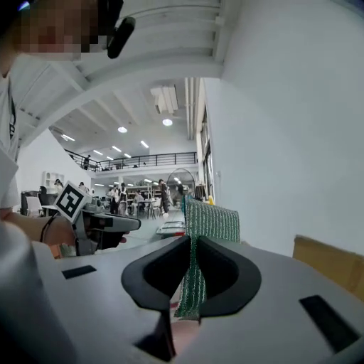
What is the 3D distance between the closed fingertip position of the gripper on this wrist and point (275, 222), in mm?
649

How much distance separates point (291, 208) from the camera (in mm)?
350

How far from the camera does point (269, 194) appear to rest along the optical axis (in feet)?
1.705

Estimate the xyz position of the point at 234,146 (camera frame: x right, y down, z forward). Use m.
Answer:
(0.558, -0.389, 1.032)

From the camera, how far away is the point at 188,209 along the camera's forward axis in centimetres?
12.1

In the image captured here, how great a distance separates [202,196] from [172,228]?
3413mm

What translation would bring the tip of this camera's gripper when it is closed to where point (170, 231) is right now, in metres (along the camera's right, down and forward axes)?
(-0.257, 0.982, 2.062)

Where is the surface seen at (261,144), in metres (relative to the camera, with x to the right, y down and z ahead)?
(0.519, -0.253, 0.580)

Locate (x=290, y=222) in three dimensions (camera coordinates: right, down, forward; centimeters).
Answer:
(50.9, 20.0, 34.4)

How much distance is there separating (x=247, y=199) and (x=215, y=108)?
1691 mm

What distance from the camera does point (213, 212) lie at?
118mm

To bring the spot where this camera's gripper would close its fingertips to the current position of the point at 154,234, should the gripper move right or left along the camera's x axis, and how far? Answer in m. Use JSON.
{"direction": "left", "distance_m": 0.742}

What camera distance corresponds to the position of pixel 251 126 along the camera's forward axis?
666 millimetres

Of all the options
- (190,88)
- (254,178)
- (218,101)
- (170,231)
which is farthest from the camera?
(190,88)

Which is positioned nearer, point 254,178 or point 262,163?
point 262,163

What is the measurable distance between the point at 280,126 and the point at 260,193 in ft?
1.484

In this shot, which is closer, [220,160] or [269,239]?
[269,239]

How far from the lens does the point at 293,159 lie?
1.101 ft

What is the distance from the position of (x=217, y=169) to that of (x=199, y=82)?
354.5cm

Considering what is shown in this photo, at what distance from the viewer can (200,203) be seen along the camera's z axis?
0.123 meters

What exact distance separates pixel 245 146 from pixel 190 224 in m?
0.934

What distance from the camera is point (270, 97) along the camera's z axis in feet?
1.295

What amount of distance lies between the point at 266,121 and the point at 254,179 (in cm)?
41.1

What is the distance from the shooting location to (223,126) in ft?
4.419

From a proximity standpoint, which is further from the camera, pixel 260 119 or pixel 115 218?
pixel 260 119

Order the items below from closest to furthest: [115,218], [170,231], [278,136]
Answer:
[115,218]
[278,136]
[170,231]

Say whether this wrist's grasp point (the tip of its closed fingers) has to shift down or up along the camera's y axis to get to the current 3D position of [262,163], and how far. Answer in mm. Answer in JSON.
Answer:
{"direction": "up", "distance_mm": 176}
